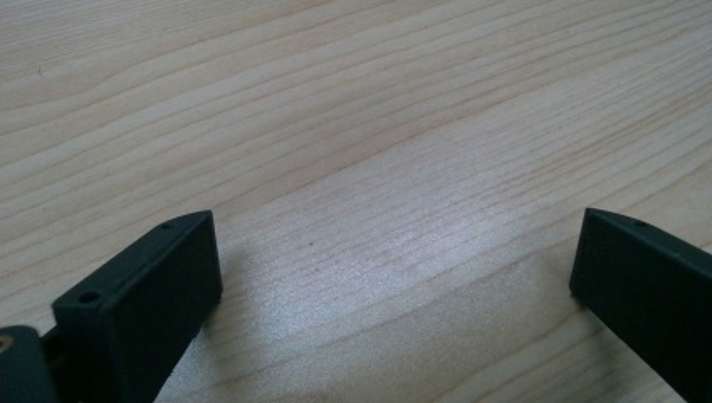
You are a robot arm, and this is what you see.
<question>Point to the pale wooden bench, then give the depth in mm.</question>
<answer>336,101, 113 millimeters</answer>
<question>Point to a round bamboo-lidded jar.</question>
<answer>No round bamboo-lidded jar in view, so I can't say.</answer>
